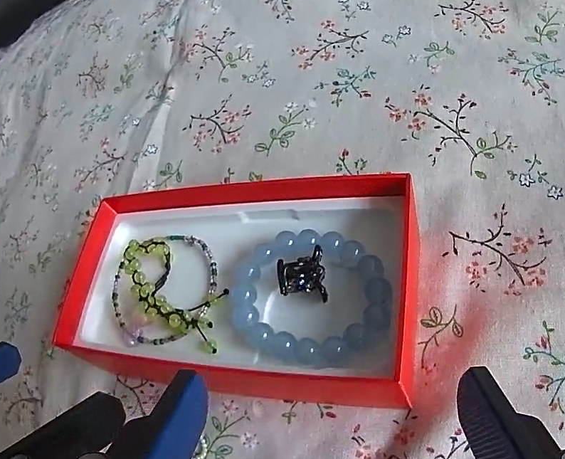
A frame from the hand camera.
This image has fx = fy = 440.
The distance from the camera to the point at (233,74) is 0.345 m.
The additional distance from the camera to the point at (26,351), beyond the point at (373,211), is 0.084 m.
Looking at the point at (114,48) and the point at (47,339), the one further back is the point at (114,48).
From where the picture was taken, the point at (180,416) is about 0.098 m away.
